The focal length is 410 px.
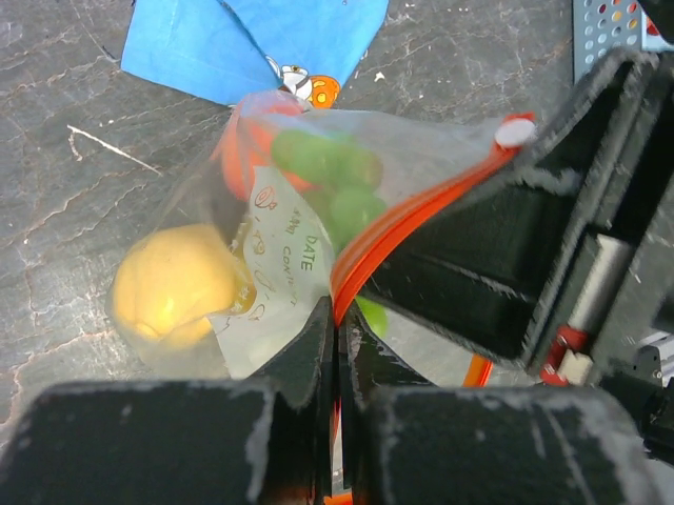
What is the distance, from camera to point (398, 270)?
0.497 ft

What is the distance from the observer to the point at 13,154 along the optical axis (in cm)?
28.0

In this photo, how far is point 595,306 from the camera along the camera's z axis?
0.12 meters

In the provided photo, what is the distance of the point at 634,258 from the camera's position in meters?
0.11

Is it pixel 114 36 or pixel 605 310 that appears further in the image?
pixel 114 36

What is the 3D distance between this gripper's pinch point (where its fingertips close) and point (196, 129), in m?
0.24

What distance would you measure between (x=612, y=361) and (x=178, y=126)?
314 millimetres

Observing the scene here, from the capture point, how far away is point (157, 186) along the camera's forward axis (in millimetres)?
314

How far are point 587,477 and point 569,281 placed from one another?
0.10 m

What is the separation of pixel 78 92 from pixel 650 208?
344mm

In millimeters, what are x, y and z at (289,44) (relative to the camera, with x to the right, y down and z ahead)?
(-45, -171, 337)

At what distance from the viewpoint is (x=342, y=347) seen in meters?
0.10

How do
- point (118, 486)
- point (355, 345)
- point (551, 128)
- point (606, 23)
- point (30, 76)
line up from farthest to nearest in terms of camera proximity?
point (606, 23) → point (30, 76) → point (551, 128) → point (355, 345) → point (118, 486)

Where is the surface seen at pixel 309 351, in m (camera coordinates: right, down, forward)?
(-0.008, 0.023, 0.094)

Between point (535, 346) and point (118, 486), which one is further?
point (535, 346)

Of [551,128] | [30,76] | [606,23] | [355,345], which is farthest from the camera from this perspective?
[606,23]

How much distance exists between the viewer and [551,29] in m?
0.45

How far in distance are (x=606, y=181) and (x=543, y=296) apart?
0.04 m

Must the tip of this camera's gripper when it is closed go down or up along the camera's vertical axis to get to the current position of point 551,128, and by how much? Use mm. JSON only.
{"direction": "up", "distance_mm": 55}

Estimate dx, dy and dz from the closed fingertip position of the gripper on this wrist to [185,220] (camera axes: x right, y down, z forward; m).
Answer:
(-0.120, -0.044, 0.168)

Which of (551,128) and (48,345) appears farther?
(48,345)

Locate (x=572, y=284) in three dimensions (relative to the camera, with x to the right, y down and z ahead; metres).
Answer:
(0.066, 0.009, 0.118)

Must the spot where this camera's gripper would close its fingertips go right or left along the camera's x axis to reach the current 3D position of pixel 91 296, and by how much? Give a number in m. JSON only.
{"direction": "left", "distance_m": 0.184}

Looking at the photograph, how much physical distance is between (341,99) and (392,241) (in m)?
0.26

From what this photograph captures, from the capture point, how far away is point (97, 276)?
0.30m

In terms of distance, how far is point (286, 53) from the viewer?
33.7 centimetres

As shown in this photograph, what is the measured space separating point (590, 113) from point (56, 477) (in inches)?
5.29
